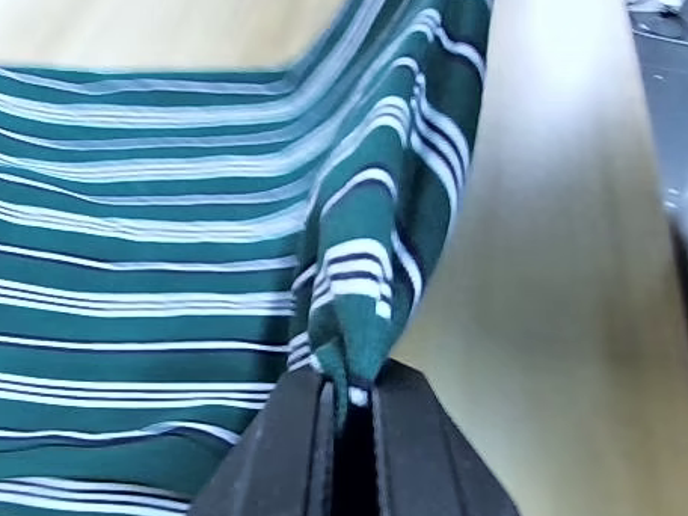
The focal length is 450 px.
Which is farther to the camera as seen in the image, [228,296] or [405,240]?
[228,296]

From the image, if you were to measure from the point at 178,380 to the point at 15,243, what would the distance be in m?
0.093

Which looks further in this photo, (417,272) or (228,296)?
(228,296)

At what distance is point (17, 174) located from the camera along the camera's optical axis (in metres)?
0.200

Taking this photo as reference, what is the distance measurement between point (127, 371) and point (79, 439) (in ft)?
0.078

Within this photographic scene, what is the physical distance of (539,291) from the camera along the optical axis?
17.1 cm

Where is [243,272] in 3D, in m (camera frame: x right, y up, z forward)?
(-0.036, -0.005, 0.163)

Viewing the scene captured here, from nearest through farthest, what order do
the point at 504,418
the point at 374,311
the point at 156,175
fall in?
the point at 374,311, the point at 504,418, the point at 156,175

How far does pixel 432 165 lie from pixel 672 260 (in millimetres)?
128

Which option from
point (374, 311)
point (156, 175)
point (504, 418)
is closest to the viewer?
point (374, 311)

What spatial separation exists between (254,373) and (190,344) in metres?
0.025

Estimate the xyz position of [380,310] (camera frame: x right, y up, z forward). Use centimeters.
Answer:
(0.7, -0.9, 8.2)

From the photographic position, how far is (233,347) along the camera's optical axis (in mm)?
145

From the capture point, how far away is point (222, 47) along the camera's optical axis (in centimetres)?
26.9

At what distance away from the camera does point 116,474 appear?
12.4cm

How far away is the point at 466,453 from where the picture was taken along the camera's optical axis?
0.060 m

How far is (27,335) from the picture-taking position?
0.154 m

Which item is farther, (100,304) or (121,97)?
(121,97)

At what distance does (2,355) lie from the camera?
149 mm

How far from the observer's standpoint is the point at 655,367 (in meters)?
0.151

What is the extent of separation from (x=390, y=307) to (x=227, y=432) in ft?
0.244

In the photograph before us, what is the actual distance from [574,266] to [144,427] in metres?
0.162

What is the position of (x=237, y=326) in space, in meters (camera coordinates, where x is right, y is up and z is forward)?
(-0.035, -0.023, 0.150)
